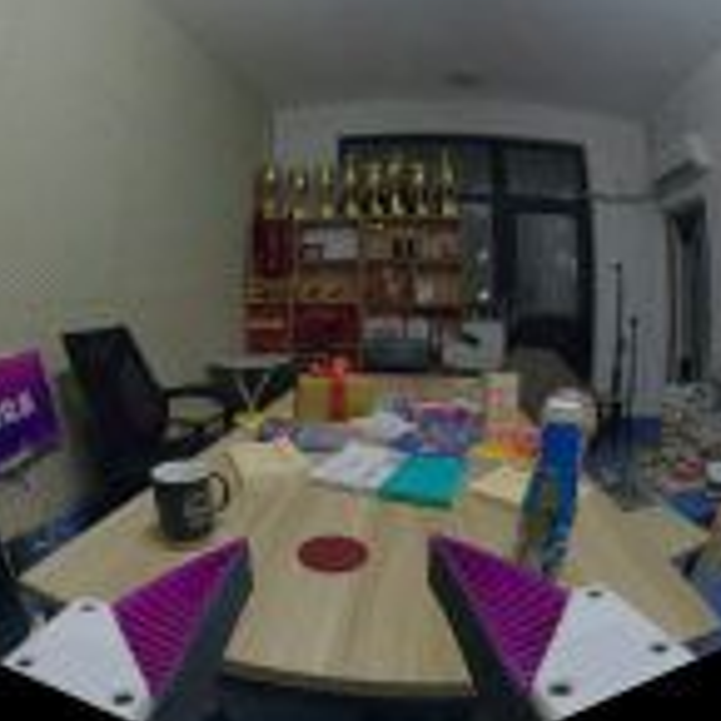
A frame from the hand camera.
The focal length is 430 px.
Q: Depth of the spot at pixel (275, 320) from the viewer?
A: 366 centimetres or so.
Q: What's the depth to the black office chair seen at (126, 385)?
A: Looks like 165 centimetres.
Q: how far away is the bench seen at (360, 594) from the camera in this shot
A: Roughly 43 centimetres.
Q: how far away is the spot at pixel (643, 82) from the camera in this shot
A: Roughly 233 centimetres.
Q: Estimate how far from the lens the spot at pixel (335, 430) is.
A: Maybe 103 centimetres.
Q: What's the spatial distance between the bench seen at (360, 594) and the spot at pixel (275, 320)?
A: Roughly 337 centimetres.
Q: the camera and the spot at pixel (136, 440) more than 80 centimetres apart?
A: yep
